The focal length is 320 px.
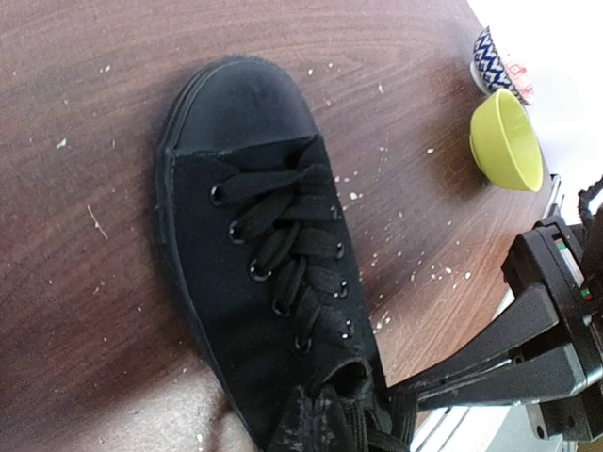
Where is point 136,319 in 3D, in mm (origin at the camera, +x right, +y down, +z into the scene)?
(-80, 39, 128)

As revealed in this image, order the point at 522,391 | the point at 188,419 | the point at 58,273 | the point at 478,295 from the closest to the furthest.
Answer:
the point at 522,391, the point at 58,273, the point at 188,419, the point at 478,295

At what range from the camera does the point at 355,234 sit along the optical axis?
0.655ft

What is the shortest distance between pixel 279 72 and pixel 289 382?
137 millimetres

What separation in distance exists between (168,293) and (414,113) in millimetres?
235

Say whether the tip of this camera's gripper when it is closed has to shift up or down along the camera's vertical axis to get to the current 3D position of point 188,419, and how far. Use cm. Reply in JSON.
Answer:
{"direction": "down", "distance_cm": 3.9}

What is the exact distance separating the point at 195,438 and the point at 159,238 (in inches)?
4.05

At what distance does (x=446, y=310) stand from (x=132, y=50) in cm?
28.7

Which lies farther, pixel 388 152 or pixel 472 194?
pixel 472 194

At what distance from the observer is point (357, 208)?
20.3 cm

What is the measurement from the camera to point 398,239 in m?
0.220

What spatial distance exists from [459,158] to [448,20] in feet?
0.756

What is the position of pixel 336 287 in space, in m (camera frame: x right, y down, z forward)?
(0.011, 0.020, 0.121)

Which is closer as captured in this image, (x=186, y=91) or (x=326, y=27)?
(x=186, y=91)

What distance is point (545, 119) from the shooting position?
465 mm

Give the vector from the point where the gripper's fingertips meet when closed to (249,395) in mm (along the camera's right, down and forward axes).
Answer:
(-26, 13, 25)

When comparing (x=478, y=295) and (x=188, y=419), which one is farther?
(x=478, y=295)

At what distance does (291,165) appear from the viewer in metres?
0.129

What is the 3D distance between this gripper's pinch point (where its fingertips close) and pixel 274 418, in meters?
0.039

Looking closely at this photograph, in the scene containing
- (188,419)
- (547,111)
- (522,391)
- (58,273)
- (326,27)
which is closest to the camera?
(522,391)

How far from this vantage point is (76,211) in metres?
0.119

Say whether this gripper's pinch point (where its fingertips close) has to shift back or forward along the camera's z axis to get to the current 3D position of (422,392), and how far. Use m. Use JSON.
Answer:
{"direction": "forward", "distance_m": 0.017}

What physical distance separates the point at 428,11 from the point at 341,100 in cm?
24.6

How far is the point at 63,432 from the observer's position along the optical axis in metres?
0.099

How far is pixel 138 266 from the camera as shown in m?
0.132

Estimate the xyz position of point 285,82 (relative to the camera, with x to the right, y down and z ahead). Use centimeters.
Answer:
(-1.1, -7.1, 13.6)

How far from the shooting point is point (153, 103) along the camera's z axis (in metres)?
0.142
